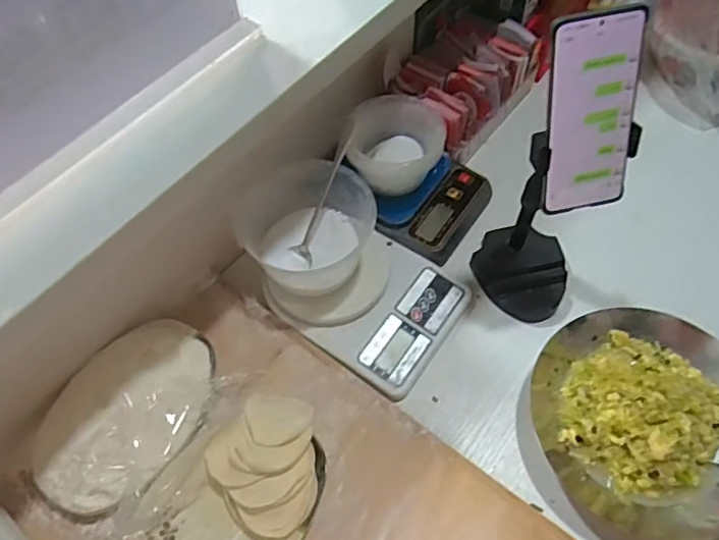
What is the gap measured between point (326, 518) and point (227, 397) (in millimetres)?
158

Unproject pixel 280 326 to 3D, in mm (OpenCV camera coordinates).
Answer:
(-89, 63, 650)

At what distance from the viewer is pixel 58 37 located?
0.382 metres

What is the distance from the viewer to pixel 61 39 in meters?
0.384

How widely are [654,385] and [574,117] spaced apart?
27.3cm

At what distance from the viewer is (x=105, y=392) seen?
57.7 centimetres

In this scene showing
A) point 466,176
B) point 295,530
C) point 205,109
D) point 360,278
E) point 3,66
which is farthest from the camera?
point 466,176

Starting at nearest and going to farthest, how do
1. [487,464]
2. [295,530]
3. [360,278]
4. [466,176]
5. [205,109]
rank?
1. [205,109]
2. [295,530]
3. [487,464]
4. [360,278]
5. [466,176]

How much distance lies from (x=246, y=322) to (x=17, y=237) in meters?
0.289

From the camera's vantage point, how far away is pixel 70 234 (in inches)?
15.73

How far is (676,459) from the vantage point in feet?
1.748

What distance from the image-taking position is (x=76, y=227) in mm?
402

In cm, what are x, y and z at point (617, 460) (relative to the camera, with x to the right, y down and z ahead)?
(24.4, 18.0, 54.8)

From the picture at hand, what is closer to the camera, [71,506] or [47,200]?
[47,200]

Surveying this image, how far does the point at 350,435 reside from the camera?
0.579m

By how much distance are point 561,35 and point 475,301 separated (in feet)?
1.079

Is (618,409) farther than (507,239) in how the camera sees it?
No

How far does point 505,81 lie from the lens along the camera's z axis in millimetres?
760

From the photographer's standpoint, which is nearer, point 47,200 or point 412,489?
point 47,200

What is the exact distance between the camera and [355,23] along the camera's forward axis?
0.506m

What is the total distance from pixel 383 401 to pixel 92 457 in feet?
0.923

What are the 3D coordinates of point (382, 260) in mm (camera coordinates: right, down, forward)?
(27, -11, 679)

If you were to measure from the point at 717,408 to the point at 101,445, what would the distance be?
0.591 m
